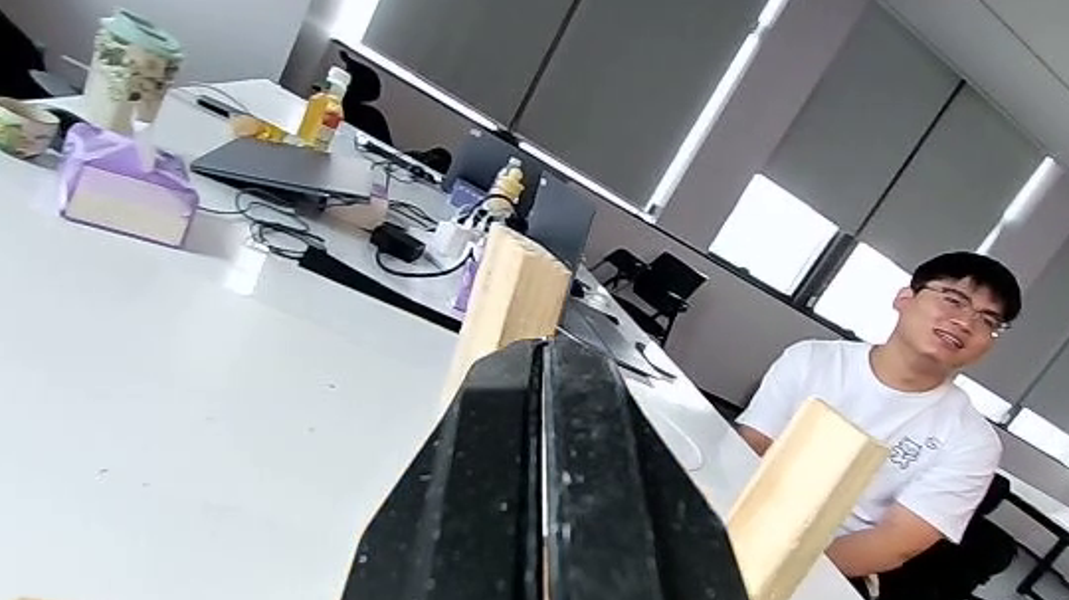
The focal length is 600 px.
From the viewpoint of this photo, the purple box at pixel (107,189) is 53.9 centimeters away.
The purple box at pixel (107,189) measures 7.7 centimeters across.
